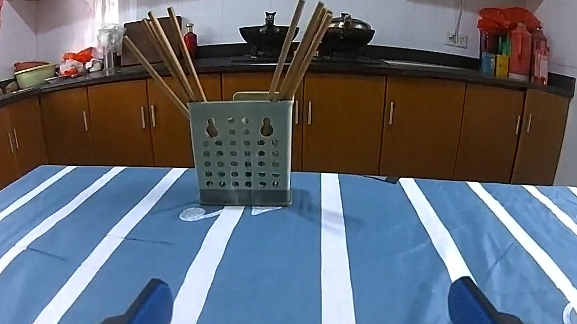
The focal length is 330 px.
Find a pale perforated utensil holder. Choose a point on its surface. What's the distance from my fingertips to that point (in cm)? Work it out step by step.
Where the fingertips would meet: pixel (313, 281), depth ≈ 12.9 cm
Pale perforated utensil holder: pixel (241, 138), depth ≈ 40.1 cm
Ahead = object depth - fingertip depth = 40.1 - 12.9 = 27.2 cm
Right of the fingertips ≈ -8.6 cm
Down from the fingertips ≈ -10.0 cm
Total distance = √(ahead² + right² + down²) = √(27.2² + (-8.6)² + (-10.0)²) = 30.2 cm
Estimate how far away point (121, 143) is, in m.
1.499
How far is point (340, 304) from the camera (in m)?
0.275
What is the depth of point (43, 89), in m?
1.346
